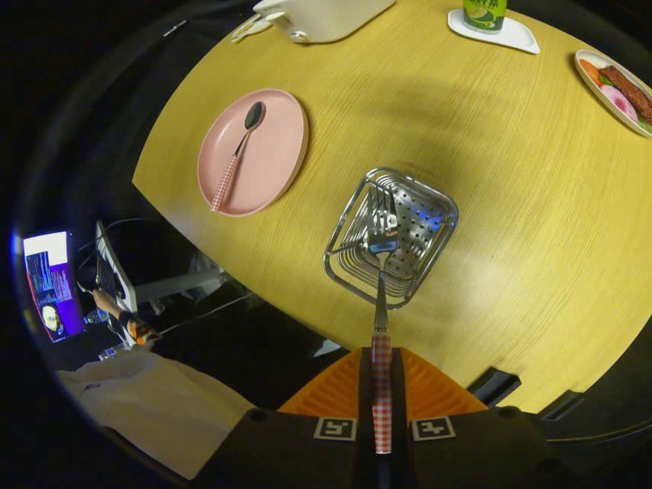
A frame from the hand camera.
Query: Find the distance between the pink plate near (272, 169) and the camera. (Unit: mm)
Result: The camera sees the pink plate near (272, 169) at a depth of 319 millimeters.
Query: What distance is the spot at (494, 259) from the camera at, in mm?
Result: The distance between the lens and the spot at (494, 259) is 215 millimeters.
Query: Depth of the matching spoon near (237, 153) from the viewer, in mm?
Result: Along the camera's viewing axis, the matching spoon near (237, 153) is 332 millimeters out.
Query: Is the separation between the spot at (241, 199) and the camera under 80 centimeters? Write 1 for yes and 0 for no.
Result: 1
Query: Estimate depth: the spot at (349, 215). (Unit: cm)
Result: From the lens, the spot at (349, 215) is about 28.1 centimeters away.
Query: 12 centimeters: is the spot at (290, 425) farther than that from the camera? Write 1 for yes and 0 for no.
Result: 0
